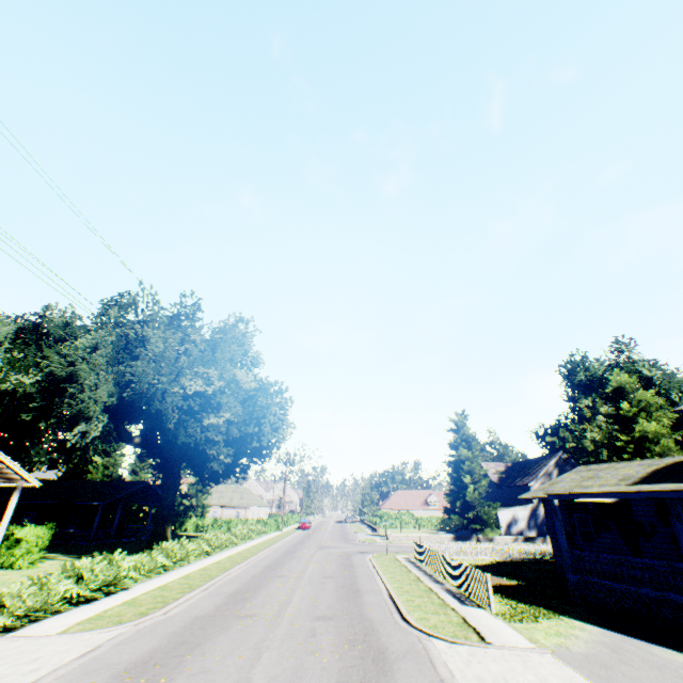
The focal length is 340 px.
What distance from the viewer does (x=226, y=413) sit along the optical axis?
27266 mm

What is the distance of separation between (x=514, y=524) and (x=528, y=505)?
3269 millimetres

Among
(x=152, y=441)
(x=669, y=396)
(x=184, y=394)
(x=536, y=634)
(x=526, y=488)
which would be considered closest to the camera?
(x=536, y=634)

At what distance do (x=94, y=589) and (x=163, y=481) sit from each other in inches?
712

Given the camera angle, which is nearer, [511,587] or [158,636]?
[158,636]

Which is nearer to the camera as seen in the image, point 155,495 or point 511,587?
point 511,587

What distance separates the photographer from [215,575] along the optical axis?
18656mm

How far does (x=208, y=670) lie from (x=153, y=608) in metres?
6.13

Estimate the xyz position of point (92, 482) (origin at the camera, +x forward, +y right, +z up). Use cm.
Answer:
(3866, -2821, -1601)

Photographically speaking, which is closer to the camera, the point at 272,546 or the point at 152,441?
the point at 152,441

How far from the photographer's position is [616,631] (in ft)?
37.9

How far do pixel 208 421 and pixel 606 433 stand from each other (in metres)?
43.7

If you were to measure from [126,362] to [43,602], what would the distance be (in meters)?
18.8

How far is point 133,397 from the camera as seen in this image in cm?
2447

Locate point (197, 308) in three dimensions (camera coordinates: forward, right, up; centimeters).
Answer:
(3419, -1437, 326)

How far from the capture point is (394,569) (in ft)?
71.2

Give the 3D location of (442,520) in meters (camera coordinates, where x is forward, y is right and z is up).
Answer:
(68.50, 20.23, -35.86)

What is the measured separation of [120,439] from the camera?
30.0m

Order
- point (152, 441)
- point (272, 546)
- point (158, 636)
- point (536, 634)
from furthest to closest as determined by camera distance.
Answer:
point (272, 546) > point (152, 441) > point (536, 634) > point (158, 636)

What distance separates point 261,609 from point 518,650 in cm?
889

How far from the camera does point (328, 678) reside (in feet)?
26.1

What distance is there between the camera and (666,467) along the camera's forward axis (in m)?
19.0

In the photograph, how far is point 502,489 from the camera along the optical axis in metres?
54.7
